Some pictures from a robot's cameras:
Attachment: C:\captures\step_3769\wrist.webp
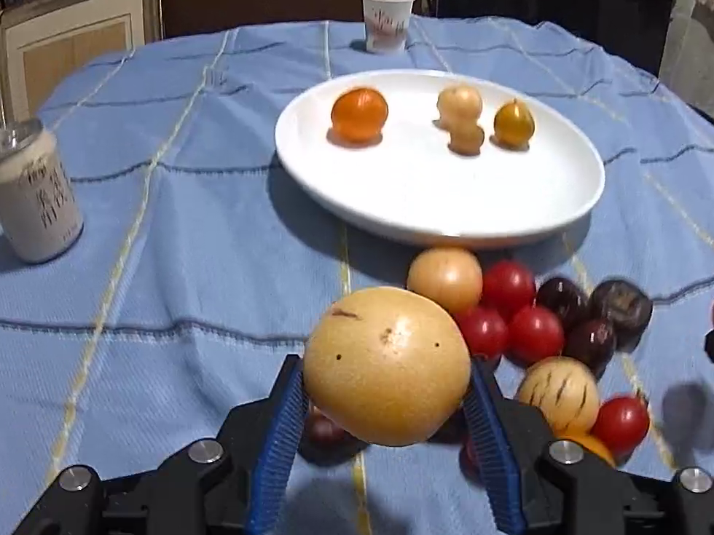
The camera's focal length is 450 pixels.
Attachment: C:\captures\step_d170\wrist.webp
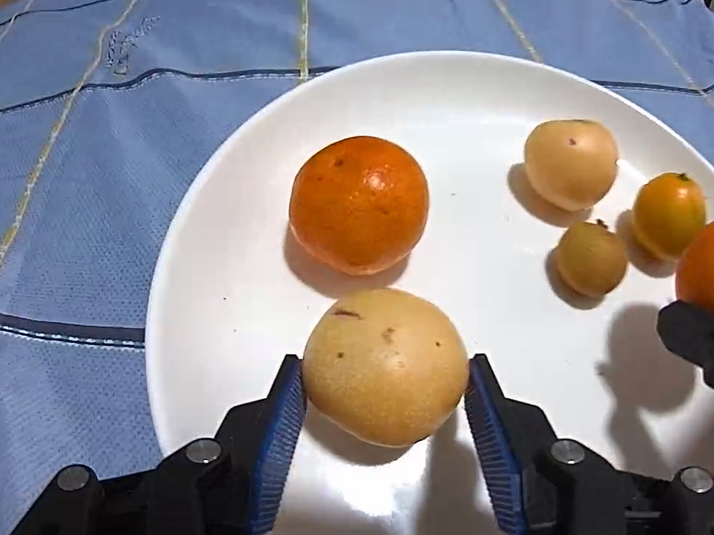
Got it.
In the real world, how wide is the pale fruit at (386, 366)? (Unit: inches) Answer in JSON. {"result_in": 1.6}
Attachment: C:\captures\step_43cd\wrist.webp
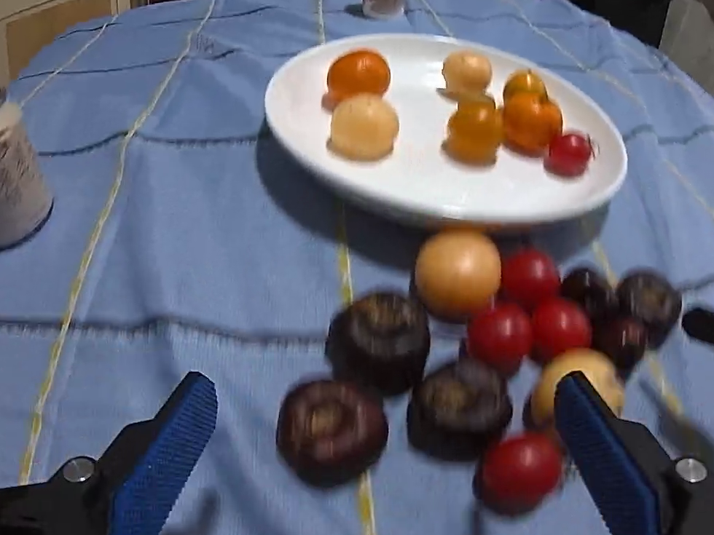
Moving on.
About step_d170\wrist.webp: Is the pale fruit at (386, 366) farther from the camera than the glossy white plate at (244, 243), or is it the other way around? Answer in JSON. {"result": "glossy white plate"}
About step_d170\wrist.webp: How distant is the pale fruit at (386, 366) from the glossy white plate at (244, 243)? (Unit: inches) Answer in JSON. {"result_in": 3.0}
